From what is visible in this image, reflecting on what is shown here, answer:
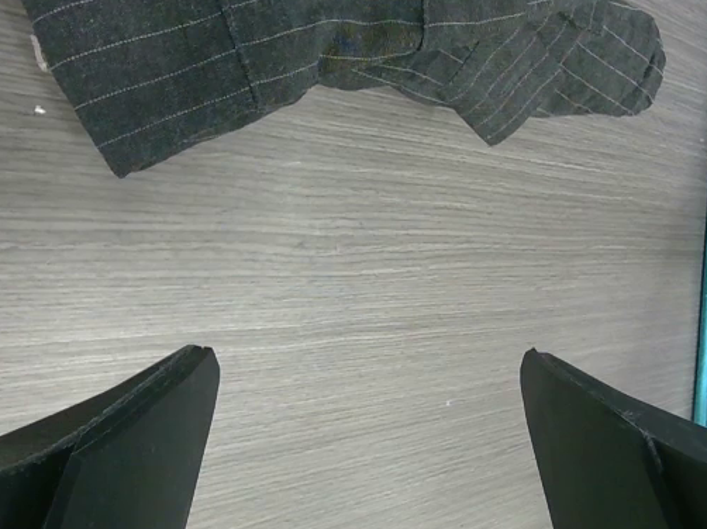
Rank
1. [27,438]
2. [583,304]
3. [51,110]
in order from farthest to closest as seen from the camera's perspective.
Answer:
[583,304], [51,110], [27,438]

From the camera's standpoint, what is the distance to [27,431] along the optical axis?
0.088m

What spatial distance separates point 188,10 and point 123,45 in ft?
0.070

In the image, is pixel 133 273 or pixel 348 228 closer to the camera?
pixel 133 273

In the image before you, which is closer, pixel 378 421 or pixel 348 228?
pixel 348 228

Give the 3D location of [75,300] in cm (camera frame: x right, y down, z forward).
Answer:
(-10.5, 1.4, 21.2)

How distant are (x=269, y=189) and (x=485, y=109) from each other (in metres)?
0.098

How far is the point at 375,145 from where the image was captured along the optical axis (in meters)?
0.263

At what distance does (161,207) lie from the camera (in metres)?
0.220

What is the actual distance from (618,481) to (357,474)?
0.252 metres

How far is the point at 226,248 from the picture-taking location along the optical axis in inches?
9.39

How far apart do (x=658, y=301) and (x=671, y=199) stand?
9.1 centimetres

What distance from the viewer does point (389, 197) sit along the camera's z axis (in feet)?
0.906

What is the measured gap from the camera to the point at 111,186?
0.683 feet

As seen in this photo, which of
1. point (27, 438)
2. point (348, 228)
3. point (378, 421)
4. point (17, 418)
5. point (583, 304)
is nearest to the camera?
point (27, 438)

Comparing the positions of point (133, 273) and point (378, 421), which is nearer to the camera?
point (133, 273)

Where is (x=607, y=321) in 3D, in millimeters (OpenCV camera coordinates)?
(198, 44, 418)

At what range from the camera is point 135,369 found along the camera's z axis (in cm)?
23.2

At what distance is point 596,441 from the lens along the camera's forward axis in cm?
9.5

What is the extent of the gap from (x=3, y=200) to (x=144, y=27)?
0.081m

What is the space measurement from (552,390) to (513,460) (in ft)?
1.039

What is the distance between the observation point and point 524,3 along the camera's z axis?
203 millimetres

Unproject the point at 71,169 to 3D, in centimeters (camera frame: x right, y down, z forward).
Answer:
(-9.9, -3.3, 20.0)
